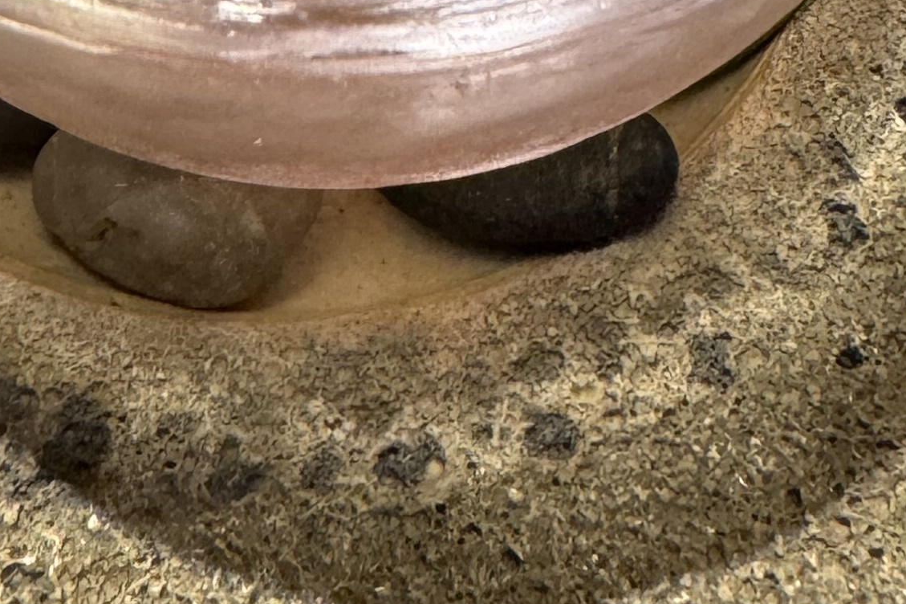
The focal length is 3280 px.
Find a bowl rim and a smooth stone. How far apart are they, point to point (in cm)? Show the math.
Bowl rim: at (330, 24), depth ≈ 25.0 cm
Smooth stone: at (555, 193), depth ≈ 29.9 cm
Offset in the image plane ≈ 2.5 cm
Depth offset = 29.9 − 25.0 = 4.9 cm
Straight-line distance = √(offset in the image plane² + depth offset²) = √(2.5² + 4.9²) = 5.5 cm
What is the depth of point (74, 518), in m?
0.283
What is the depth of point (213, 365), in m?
0.292
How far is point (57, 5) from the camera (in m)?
0.251
